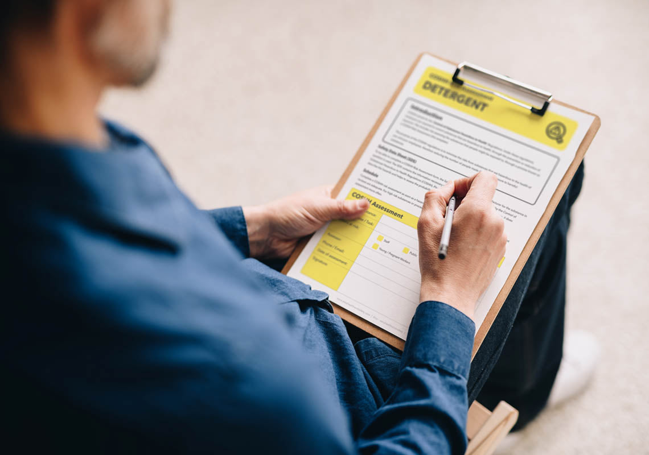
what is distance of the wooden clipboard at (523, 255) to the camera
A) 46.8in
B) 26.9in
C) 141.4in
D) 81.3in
B) 26.9in
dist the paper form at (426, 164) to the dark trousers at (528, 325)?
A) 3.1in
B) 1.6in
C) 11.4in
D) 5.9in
C) 11.4in
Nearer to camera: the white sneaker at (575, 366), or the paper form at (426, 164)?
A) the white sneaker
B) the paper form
B) the paper form
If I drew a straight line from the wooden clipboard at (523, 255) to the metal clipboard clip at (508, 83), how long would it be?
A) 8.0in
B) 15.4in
A) 8.0in
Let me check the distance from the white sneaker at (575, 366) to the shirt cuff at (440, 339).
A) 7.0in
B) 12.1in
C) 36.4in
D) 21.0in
D) 21.0in
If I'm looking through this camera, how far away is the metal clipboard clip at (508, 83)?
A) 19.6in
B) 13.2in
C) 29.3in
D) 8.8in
C) 29.3in
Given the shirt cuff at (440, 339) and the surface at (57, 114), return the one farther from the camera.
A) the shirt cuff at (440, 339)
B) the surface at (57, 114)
A) the shirt cuff at (440, 339)
